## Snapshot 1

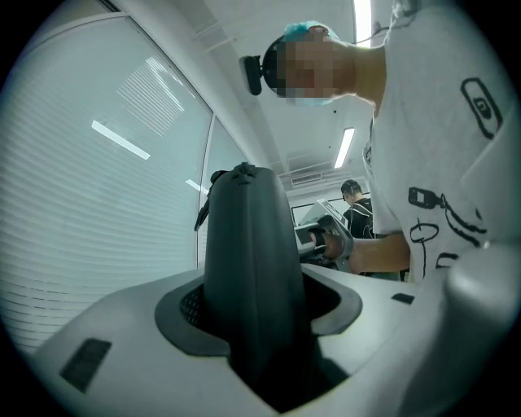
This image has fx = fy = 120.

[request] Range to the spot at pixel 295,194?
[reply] approximately 3.99m
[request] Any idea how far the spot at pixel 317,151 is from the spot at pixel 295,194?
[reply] approximately 1.48m
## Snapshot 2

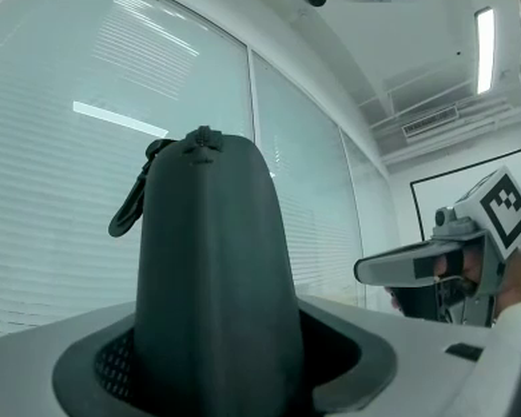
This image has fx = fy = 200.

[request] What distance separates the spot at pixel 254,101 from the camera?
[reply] approximately 0.89m
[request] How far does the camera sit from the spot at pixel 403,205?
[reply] approximately 3.32m
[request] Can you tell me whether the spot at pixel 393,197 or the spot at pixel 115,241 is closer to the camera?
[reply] the spot at pixel 115,241
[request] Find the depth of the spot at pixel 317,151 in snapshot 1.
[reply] approximately 3.12m
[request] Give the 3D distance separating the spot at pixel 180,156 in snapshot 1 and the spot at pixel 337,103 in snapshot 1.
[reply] approximately 2.82m
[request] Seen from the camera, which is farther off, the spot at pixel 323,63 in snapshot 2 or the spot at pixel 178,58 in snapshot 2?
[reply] the spot at pixel 323,63 in snapshot 2
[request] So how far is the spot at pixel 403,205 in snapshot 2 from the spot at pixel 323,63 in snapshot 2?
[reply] approximately 2.70m
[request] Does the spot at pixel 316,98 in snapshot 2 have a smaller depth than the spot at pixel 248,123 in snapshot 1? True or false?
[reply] true
